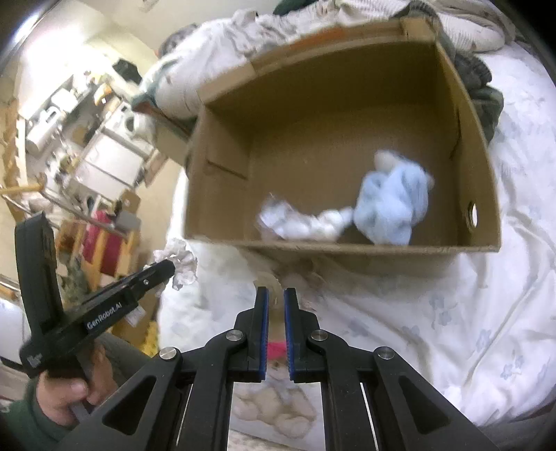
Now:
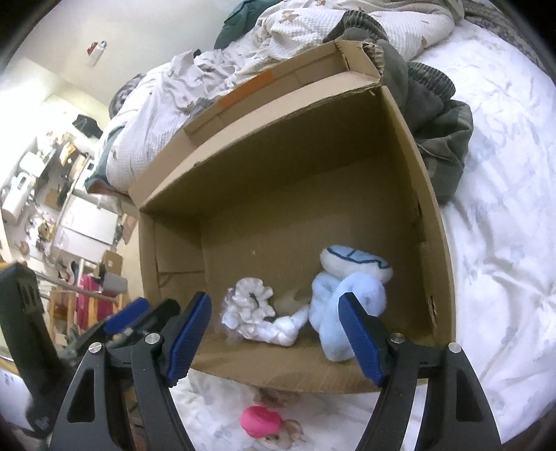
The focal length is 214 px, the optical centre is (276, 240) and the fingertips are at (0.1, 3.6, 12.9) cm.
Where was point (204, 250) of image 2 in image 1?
[251, 160]
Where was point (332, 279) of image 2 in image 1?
[382, 174]
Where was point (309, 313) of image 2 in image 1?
[355, 211]
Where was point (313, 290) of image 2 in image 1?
[362, 187]
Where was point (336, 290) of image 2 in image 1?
[386, 181]
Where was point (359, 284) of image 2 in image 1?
[409, 170]
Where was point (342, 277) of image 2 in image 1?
[392, 170]
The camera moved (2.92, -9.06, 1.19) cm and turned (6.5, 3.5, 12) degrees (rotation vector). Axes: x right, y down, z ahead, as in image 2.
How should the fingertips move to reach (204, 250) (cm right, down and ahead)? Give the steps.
In image 1: (251, 160)
Lens distortion: too large to triangulate
Depth ≈ 30.6 cm
Right of the camera ≈ -10.7 cm
Down from the camera ≈ 1.5 cm
From the fingertips = (right, down, depth) − fingertips = (-10.7, 1.5, 30.6) − (0.1, 3.6, 12.9) = (-10.8, -2.1, 17.7) cm
If I closed now, would that point be between the fingertips? no
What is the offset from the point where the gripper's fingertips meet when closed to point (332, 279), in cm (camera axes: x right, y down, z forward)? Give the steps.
In image 1: (382, 174)
Lens distortion: too large to triangulate
Depth ≈ 17.3 cm
Right of the camera ≈ 4.7 cm
Down from the camera ≈ 3.2 cm
From the fingertips = (right, down, depth) − fingertips = (4.7, 3.2, 17.3) − (0.1, 3.6, 12.9) = (4.6, -0.4, 4.4) cm
If I closed now, would that point be between the fingertips? no
